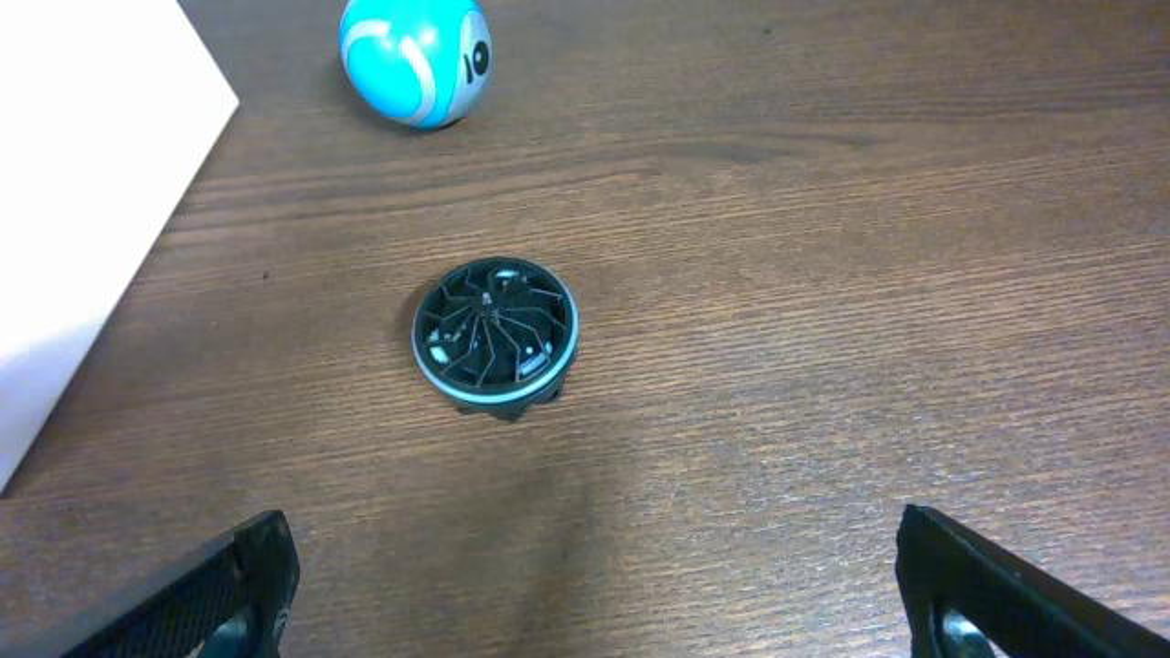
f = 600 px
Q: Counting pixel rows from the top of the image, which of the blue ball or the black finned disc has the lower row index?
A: The blue ball.
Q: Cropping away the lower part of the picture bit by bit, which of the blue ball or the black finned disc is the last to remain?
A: The blue ball.
